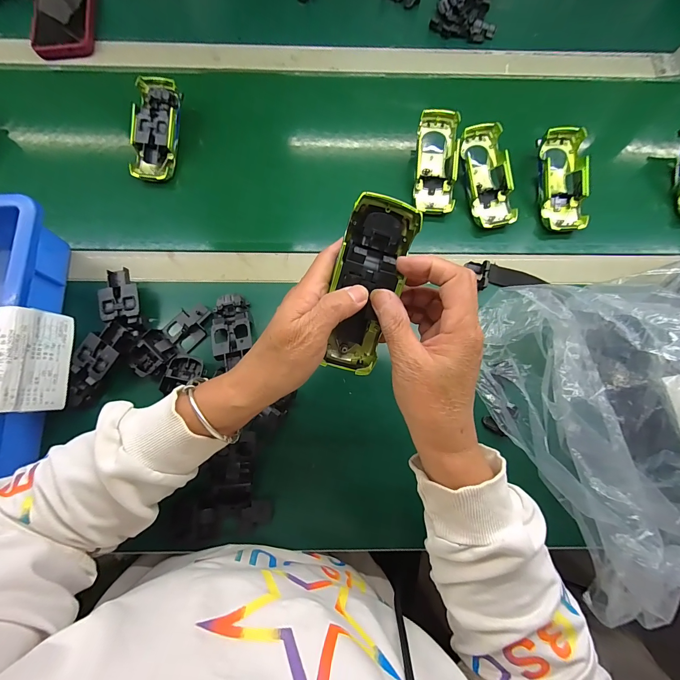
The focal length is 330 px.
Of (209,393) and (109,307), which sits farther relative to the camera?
(109,307)

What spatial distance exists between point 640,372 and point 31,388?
24.39 inches

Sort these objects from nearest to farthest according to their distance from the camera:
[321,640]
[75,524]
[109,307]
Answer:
[321,640] < [75,524] < [109,307]

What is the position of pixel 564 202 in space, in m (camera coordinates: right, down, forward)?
(0.312, -0.191, 0.453)

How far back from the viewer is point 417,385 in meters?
0.219

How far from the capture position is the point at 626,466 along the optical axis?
299 millimetres

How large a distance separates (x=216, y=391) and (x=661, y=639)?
1868 mm

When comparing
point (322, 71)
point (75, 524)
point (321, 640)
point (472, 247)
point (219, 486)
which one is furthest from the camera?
point (322, 71)

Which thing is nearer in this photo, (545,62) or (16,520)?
(16,520)

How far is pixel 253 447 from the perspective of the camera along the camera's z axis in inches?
13.49

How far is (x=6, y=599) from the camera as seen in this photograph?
0.181 metres

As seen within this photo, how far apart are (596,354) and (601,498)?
168mm

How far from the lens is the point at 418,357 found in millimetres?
221

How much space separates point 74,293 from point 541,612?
561 millimetres

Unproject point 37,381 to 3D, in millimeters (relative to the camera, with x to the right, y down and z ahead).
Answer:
(-304, 42, 328)

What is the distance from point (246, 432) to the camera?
339 mm

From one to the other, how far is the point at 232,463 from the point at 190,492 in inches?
2.05

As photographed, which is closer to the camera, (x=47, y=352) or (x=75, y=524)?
(x=75, y=524)

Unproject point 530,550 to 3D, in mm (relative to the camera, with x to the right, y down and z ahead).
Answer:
(126, 139, 215)

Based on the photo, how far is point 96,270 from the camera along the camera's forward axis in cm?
41.1

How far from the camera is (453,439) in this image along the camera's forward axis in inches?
8.65

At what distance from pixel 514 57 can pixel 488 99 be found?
91 mm

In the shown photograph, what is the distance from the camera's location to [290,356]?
22.3 cm
